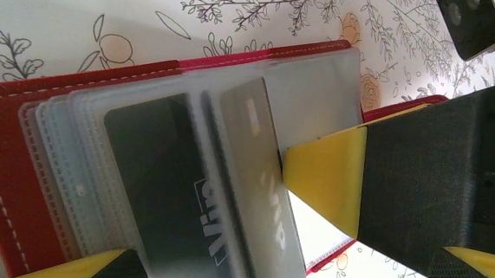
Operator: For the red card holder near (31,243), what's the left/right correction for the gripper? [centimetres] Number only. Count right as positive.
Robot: -6.1
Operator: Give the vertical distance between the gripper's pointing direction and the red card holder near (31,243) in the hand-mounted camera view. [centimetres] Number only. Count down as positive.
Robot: -1.5
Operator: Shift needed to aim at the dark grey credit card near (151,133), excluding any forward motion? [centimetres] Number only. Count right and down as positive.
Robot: -3.8, -3.3
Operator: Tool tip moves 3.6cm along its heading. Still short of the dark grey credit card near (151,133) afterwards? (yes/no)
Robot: no
